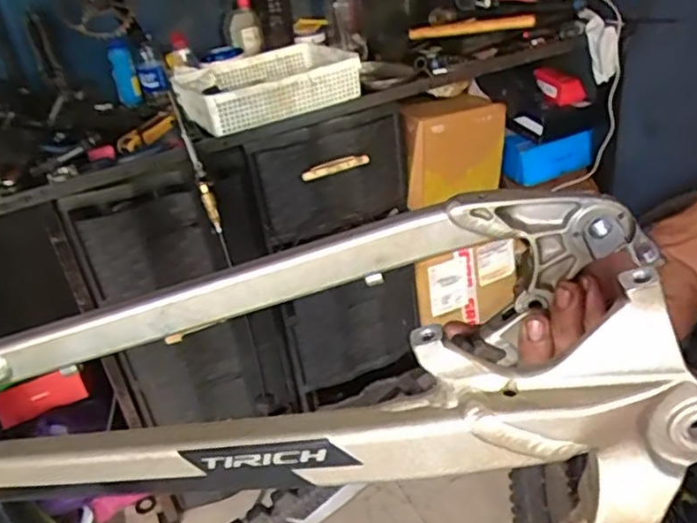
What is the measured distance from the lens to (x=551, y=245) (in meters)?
0.370

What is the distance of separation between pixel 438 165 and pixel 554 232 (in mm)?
1088

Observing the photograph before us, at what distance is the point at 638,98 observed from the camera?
1424 mm

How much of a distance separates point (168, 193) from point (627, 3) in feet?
3.306

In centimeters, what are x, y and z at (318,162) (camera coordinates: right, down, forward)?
(-6.0, -19.3, 128.7)

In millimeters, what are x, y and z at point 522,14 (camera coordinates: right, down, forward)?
(364, -515, 1369)

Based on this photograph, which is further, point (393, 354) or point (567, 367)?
point (393, 354)

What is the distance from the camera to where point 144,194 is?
3.709 ft

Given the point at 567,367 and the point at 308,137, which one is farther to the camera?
the point at 308,137

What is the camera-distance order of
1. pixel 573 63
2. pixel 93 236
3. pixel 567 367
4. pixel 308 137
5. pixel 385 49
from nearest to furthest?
1. pixel 567 367
2. pixel 93 236
3. pixel 308 137
4. pixel 385 49
5. pixel 573 63

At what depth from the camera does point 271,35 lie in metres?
1.466

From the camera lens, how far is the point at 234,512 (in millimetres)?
1579

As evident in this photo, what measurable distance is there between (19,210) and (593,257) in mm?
972

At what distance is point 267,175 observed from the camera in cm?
126.3

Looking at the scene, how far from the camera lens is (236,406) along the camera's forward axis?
1.445 m

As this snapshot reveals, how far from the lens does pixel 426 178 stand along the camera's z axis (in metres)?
1.421

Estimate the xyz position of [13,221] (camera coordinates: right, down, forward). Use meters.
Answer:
(-0.551, -0.066, 1.076)

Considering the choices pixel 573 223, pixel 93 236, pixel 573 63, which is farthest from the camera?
pixel 573 63

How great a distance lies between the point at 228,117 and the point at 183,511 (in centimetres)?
92.2

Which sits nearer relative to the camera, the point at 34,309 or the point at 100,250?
the point at 100,250

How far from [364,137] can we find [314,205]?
0.167 meters

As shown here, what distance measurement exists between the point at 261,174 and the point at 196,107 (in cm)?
18.7

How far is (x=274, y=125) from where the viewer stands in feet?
3.967
